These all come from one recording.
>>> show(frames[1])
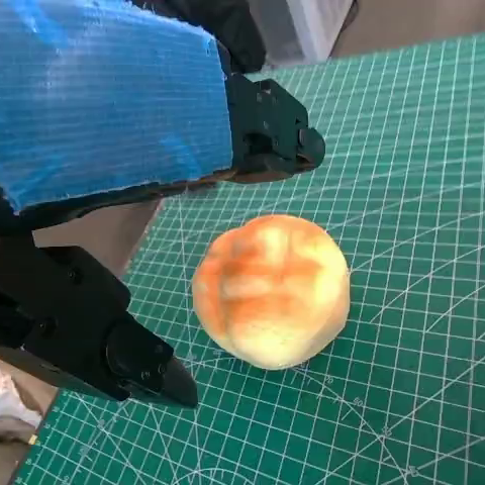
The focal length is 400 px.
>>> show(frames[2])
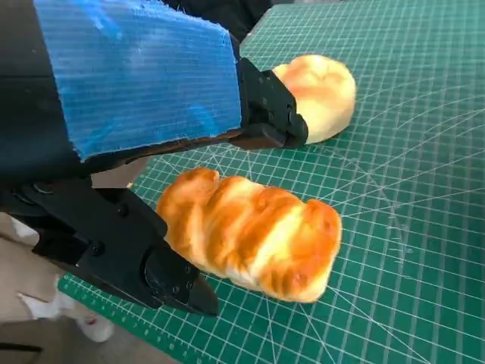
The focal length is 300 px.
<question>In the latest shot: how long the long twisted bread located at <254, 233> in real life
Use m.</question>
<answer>0.105 meters.</answer>
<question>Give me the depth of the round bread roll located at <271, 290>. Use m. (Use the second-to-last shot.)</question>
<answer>0.169 meters.</answer>
